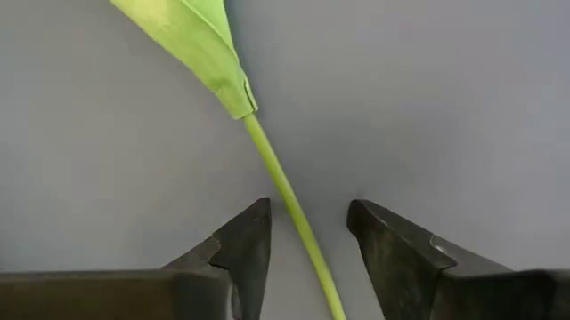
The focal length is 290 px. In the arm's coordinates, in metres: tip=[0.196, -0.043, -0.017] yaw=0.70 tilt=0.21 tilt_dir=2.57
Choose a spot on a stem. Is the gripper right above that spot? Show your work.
Stem: at (297, 212)
Going straight down, the gripper lands at: (314, 211)
Error right in the image ~ -0.006 m
Error up in the image ~ 0.000 m
Image right, in the arm's axes = (cos(yaw), sin(yaw)) = (cos(0.70), sin(0.70)) = (0.765, 0.644)
Image up, in the arm's axes = (-sin(yaw), cos(yaw)) = (-0.644, 0.765)
Move = error right * image right + error up * image up = -0.006 * (0.765, 0.644) + 0.000 * (-0.644, 0.765) = (-0.005, -0.004) m
Target = tip + move = (0.196, -0.043) + (-0.005, -0.004) = (0.191, -0.047) m
Length of the move = sqrt((-0.005)**2 + (-0.004)**2) = 0.006 m
Lined up (within 0.02 m)? 0.006 < 0.02, so yes
